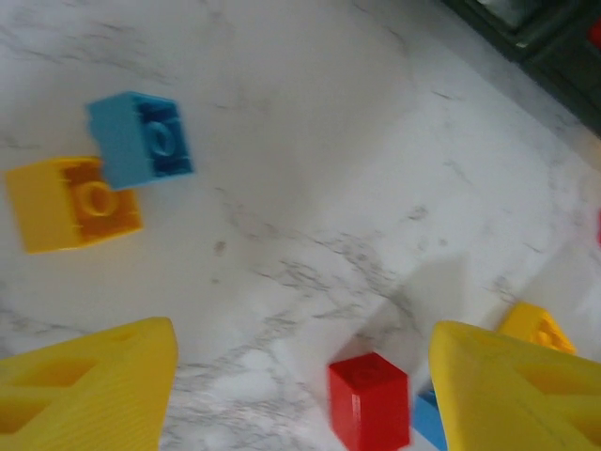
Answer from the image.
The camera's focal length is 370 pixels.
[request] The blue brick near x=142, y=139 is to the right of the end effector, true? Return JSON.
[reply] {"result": false}
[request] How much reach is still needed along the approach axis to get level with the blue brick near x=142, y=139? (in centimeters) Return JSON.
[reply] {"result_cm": 6}
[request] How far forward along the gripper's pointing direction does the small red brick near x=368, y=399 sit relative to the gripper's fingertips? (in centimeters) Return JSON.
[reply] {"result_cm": 4}
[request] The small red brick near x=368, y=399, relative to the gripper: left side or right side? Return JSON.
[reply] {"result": "right"}
